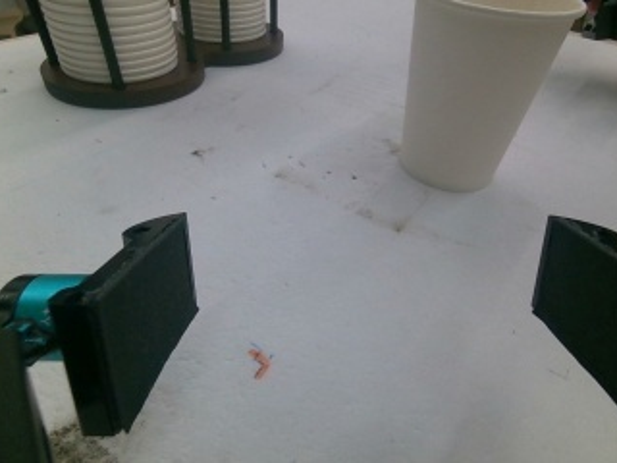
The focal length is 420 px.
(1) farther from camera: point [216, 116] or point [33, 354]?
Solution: Point [216, 116]
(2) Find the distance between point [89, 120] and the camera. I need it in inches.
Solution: Approx. 10.2 inches
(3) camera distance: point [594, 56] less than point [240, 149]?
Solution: No
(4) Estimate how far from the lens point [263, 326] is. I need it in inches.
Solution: Approx. 5.9 inches
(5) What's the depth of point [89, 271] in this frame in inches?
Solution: Approx. 6.5 inches
